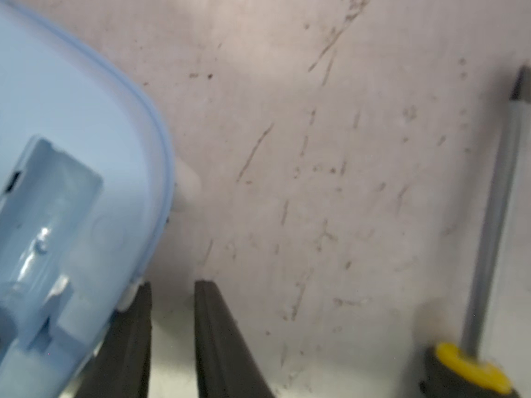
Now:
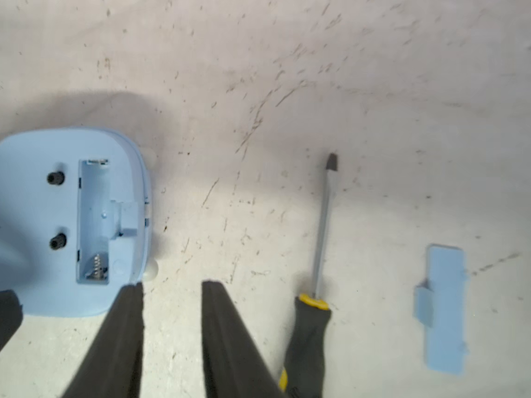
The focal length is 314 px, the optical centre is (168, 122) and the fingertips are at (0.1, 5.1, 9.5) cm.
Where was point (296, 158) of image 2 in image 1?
[438, 79]
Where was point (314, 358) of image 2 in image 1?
out of view
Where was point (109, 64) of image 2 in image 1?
out of view
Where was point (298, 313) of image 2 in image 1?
[429, 384]
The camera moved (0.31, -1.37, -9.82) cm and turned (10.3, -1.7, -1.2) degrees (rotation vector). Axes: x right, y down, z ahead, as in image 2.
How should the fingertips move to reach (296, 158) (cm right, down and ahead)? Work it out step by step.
Same point in image 1: (438, 79)
Lens distortion: small
With the camera's turn undone = (438, 79) rotated by (-10.3, 1.7, 1.2) degrees = (453, 141)
Disparity in x = 453 - 296 = 157 px
Pixels from centre = 453 - 168 = 285 px
Depth = (focal length * move right - pixels from centre * move ahead) / disparity = (314 * 0.31 - 285 * (-9.82)) / 157 = (97.34 - (-2798.7)) / 157 = 2896.04 / 157 = 18.4 cm
Right of the camera = (x - centre x) * depth / focal length = (296 - 168) * 18.4 / 314 = 7.5 cm
Down from the camera = (y - centre y) * depth / focal length = (158 - 122) * 18.4 / 314 = 2.1 cm
Offset = (right, down, depth) - fingertips = (7.5, 2.1, 18.4) - (0.1, 5.1, 9.5) = (7.4, -3.0, 8.9) cm
Would closing now pinch that exact spot? no
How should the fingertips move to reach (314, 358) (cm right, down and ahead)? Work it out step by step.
Same point in image 1: out of view, so can't triangulate
Estimated depth ~ 15.5 cm
Right of the camera ~ 7.2 cm
Down from the camera ~ 10.9 cm
Offset = (right, down, depth) - fingertips = (7.2, 10.9, 15.5) - (0.1, 5.1, 9.5) = (7.1, 5.8, 6.0) cm
Would closing now pinch that exact spot? no
